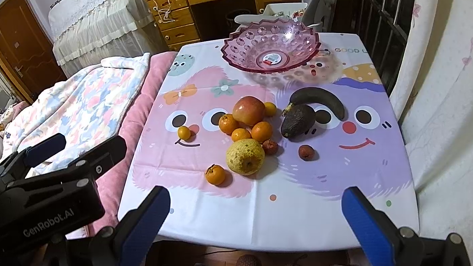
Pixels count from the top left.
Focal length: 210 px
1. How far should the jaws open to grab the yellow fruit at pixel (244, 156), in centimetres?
Roughly 6.9cm.
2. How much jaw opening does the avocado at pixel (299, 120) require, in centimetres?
Roughly 7.5cm.
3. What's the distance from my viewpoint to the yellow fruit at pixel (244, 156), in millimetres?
Roughly 359mm.
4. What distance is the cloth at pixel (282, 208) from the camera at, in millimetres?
Roughly 352mm.
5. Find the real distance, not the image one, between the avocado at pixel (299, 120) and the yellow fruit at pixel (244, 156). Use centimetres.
Roughly 12.8cm.
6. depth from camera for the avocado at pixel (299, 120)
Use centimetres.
Roughly 39.7cm.
